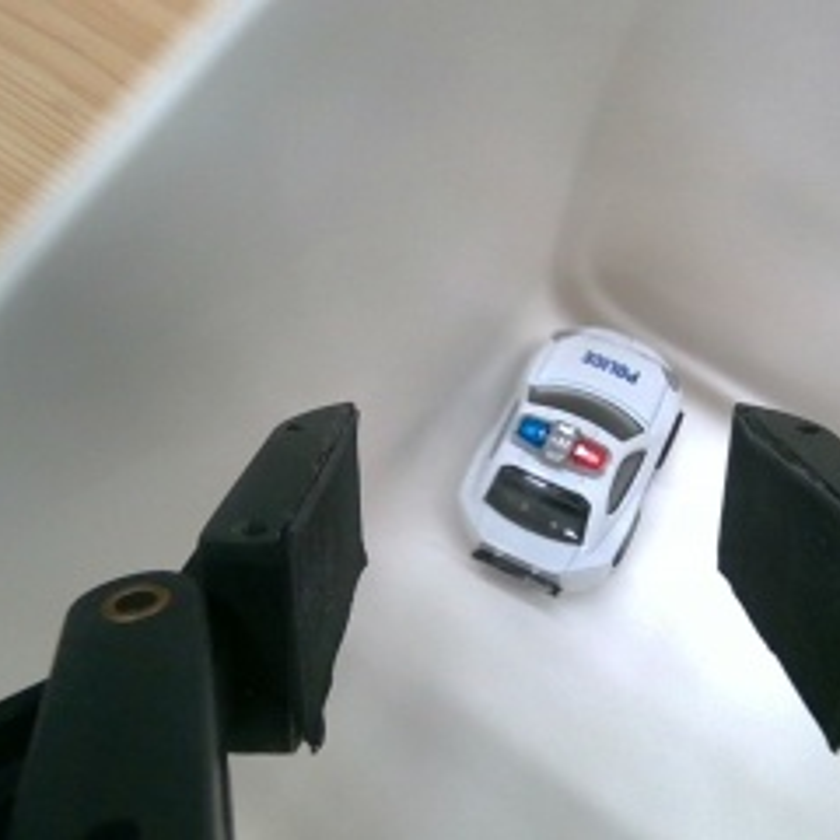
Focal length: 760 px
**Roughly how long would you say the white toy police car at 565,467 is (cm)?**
6.3

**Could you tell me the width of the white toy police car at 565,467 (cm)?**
3.7

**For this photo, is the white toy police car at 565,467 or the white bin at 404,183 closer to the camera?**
white bin

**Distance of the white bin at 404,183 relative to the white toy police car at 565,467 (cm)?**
8.1

